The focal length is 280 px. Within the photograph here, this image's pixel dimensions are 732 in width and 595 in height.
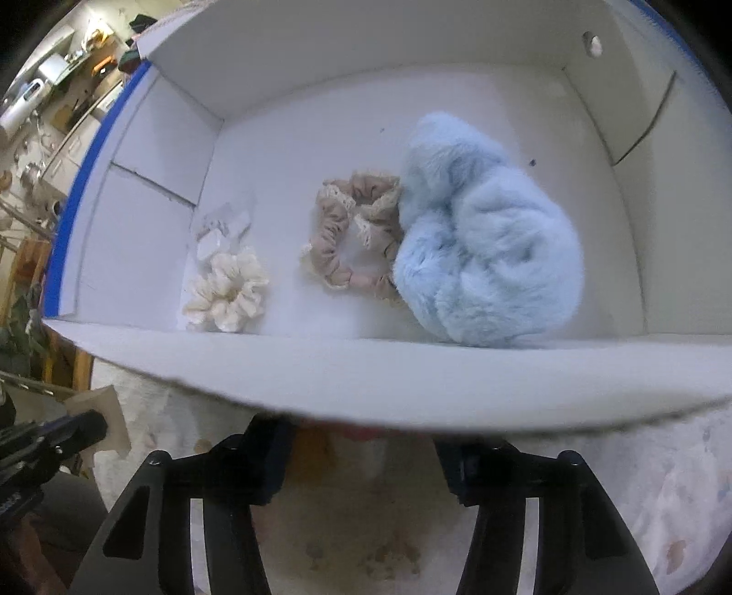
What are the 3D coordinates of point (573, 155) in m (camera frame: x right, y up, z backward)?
(0.130, 0.101, -0.117)

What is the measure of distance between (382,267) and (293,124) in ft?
0.488

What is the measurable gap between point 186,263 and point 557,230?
0.244 m

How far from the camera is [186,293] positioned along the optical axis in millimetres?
193

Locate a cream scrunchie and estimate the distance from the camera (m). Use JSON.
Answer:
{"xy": [228, 294], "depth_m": 0.155}

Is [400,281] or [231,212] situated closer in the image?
[400,281]

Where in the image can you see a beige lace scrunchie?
(353,228)

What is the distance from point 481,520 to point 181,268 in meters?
0.248

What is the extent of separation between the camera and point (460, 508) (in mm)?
105

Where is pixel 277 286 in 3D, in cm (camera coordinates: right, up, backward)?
(-5.1, 1.8, -16.1)

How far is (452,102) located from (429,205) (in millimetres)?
113

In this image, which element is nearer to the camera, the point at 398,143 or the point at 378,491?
the point at 378,491

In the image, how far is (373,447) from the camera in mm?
125

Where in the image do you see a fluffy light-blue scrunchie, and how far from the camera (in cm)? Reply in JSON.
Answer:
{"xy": [484, 247], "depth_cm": 7.6}

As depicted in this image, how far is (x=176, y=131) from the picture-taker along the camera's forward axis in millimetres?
163

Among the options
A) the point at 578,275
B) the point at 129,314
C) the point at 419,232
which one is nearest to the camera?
the point at 578,275

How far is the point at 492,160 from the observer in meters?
0.079

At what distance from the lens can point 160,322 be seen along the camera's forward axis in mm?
178

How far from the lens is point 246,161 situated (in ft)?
0.626

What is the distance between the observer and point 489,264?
7.4cm
